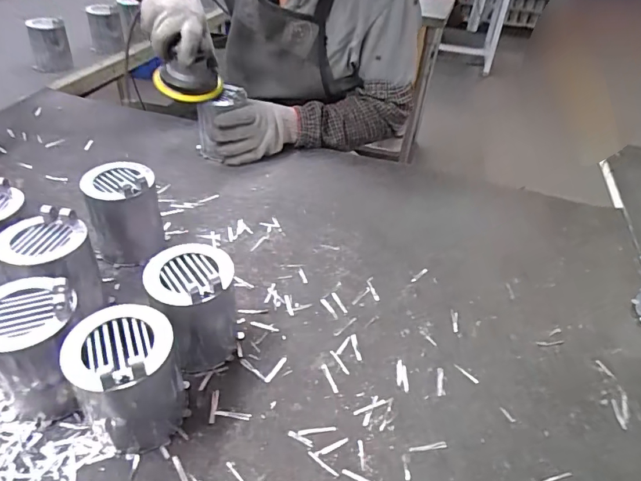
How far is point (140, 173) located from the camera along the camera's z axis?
579mm

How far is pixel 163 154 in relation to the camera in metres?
0.876

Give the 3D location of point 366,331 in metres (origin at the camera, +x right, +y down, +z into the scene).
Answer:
(0.056, 0.113, 0.553)

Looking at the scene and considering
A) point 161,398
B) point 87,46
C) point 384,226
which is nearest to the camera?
point 161,398

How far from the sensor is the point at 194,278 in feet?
1.496

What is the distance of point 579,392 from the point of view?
1.661 feet

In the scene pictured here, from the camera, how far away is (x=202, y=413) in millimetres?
459

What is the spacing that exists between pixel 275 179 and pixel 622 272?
0.569 meters

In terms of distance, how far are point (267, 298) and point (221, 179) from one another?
0.310 m

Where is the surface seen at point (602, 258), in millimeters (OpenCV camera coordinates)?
(433, 28, 689)

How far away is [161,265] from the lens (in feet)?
1.504

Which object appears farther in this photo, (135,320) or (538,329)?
(538,329)

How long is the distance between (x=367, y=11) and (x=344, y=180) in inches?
12.60

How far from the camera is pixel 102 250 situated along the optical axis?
60.9 cm

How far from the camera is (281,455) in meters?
0.430

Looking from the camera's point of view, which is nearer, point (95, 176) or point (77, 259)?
point (77, 259)

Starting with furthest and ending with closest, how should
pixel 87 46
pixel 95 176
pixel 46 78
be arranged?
pixel 87 46 → pixel 46 78 → pixel 95 176

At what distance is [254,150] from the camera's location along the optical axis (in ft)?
2.691

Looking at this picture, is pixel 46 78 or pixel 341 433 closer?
pixel 341 433

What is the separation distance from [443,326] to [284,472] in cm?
26.5

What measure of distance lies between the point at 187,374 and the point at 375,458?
0.216 m

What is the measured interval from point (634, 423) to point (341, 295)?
35.1cm

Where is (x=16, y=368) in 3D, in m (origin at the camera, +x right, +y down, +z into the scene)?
(-0.262, 0.110, 0.386)
